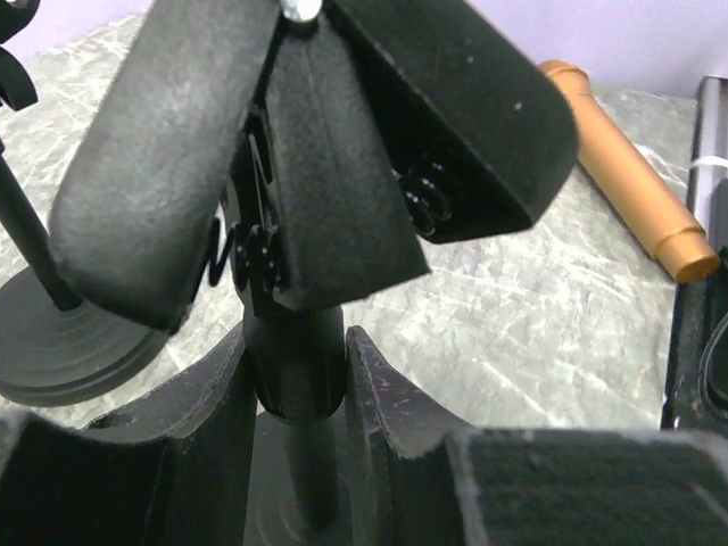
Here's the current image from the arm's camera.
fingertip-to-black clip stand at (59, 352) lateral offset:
left by 13.8 cm
